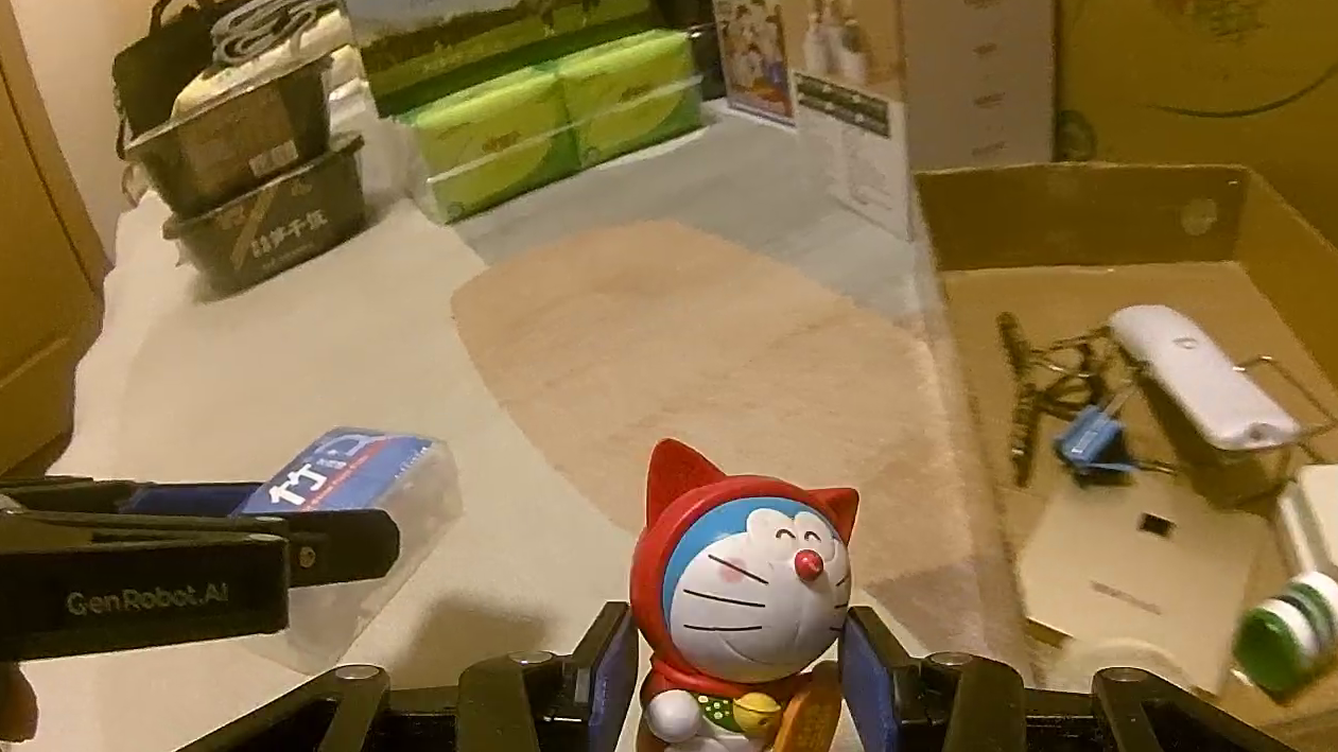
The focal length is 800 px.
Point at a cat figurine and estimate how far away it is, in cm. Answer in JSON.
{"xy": [743, 573], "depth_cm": 12.5}
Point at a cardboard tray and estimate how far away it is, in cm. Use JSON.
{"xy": [1056, 247], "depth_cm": 42.0}
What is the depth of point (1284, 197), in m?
0.363
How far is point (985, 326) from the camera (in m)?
0.393
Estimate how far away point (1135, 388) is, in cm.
34.0
